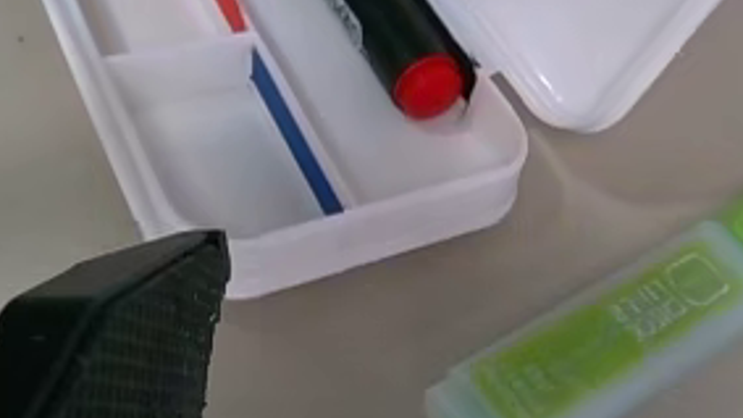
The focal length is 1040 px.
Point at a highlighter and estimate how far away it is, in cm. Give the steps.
Position in the image: (644, 332)
Edges: (622, 273), (686, 372)
Size in pixels = √((686 − 622)² + (372 − 273)²) = 118 px
Real size ≈ 2.4 cm
Distance = focal length × real size ÷ size in pixels = 1040 × 2.4 ÷ 118 = 21.2 cm
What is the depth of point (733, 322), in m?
0.22
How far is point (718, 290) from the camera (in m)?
0.22
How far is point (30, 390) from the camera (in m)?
0.07
